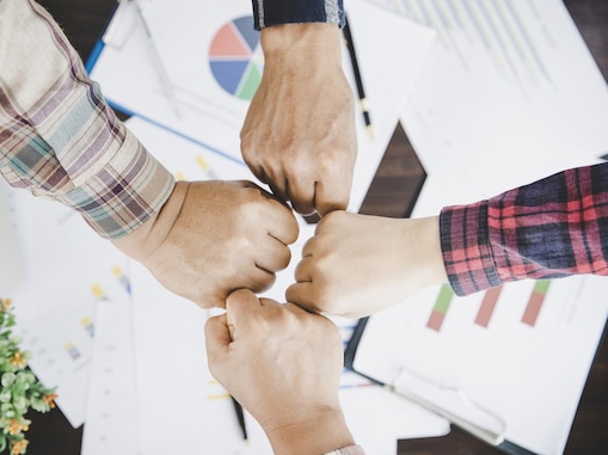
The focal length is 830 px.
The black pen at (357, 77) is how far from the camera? 0.835 m.
